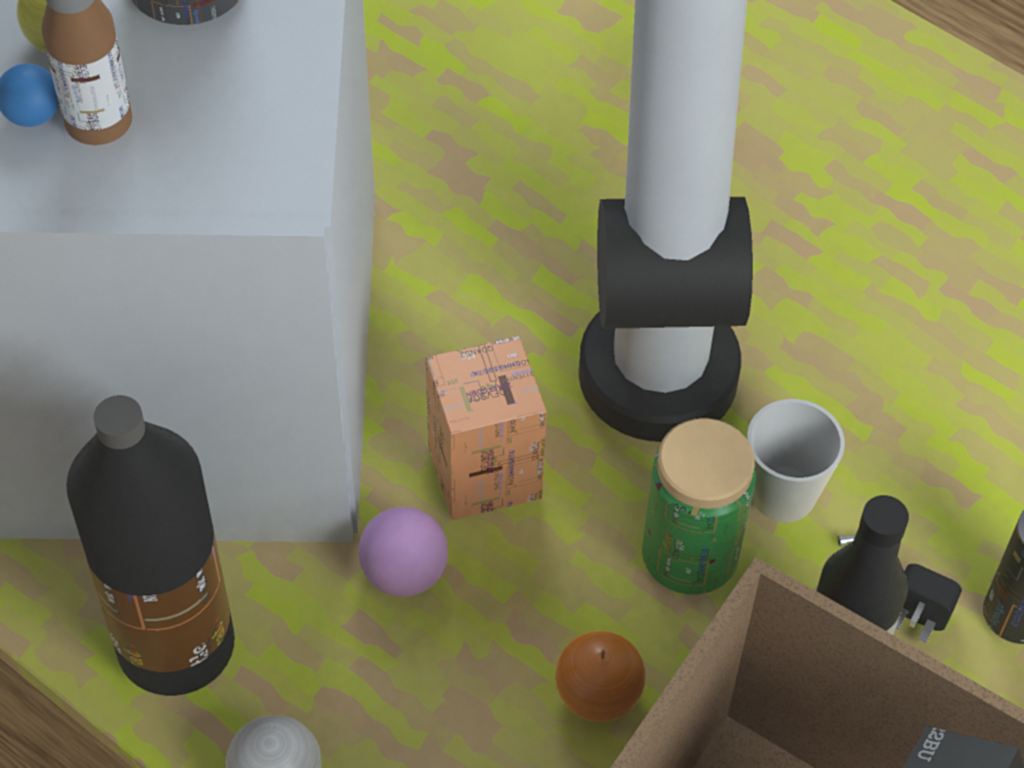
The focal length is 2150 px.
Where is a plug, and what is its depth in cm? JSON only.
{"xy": [928, 600], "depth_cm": 157.9}
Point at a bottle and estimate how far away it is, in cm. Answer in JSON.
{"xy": [151, 550], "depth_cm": 139.2}
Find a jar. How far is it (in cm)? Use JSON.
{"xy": [698, 506], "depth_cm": 151.4}
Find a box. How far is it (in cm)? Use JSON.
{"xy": [485, 427], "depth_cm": 155.6}
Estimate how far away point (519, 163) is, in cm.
185.2
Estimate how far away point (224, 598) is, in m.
1.53
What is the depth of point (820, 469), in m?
1.65
